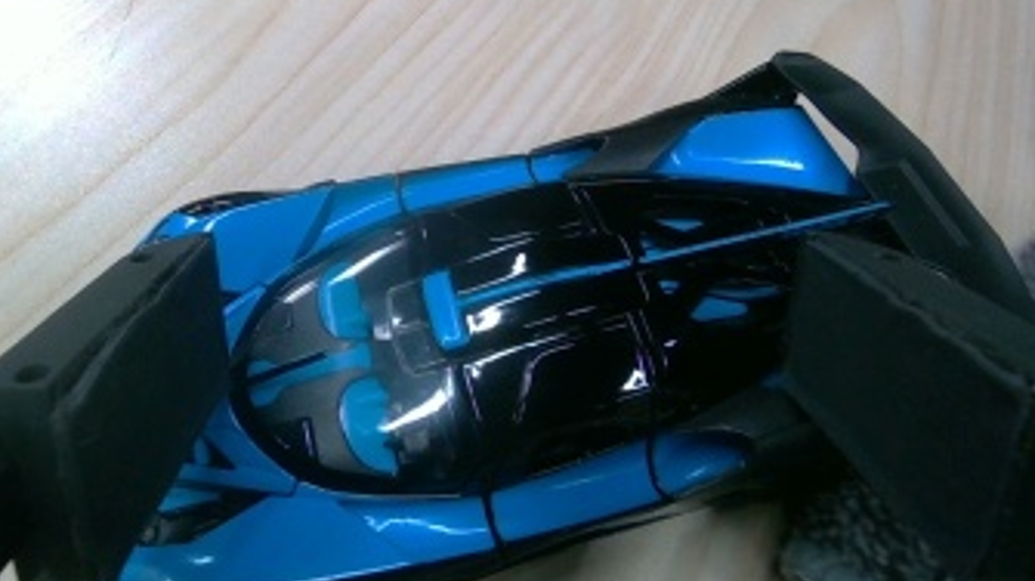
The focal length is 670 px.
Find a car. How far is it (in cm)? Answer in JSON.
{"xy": [505, 316], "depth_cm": 9.4}
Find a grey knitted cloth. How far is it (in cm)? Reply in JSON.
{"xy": [854, 554], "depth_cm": 9.8}
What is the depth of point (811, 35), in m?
0.177
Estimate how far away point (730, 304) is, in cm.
10.1
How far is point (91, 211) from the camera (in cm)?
14.0
